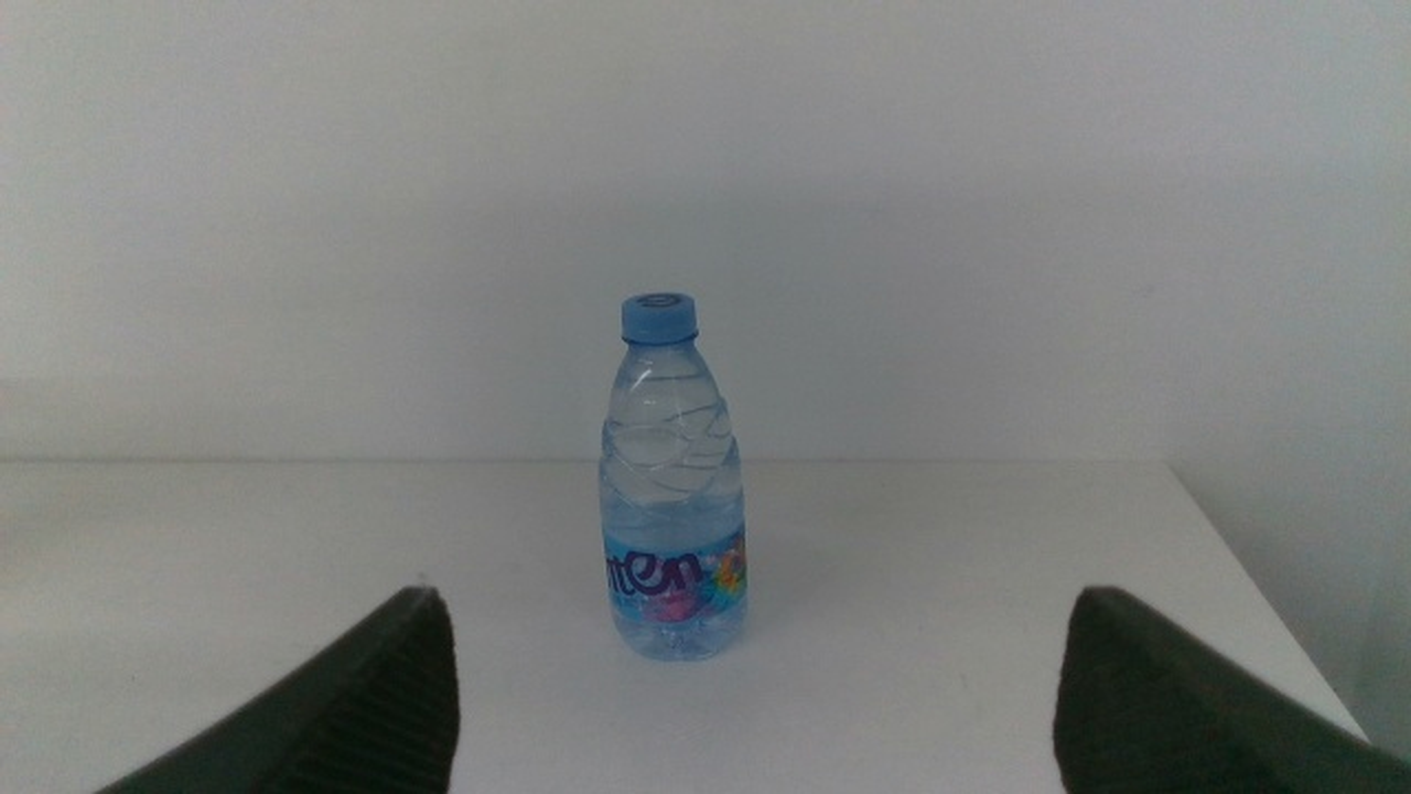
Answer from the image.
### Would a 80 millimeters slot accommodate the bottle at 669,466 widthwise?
yes

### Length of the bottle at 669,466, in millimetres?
166 millimeters

